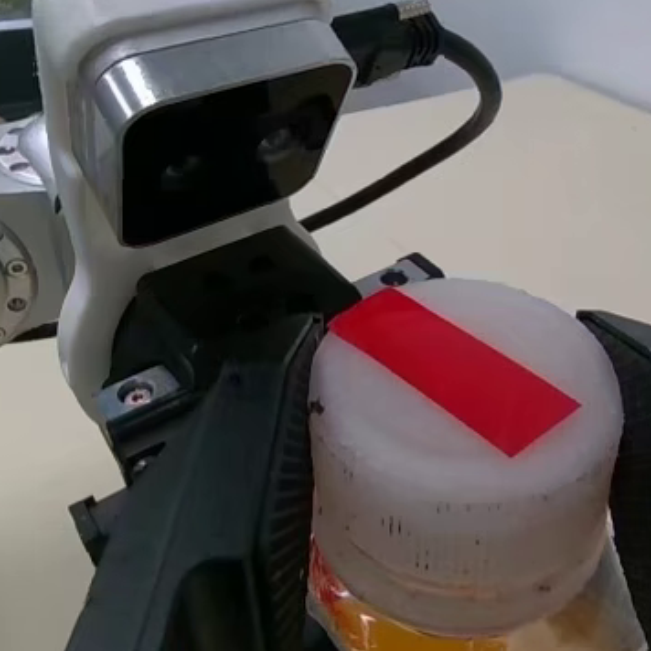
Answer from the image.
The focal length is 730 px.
Would the white cap at pixel x=461, y=514 be left of centre in a horizontally flipped copy of this image? -> yes
Viewed in portrait after an anticlockwise quarter-turn, does the white cap at pixel x=461, y=514 lie toward the bottom or top? -> top
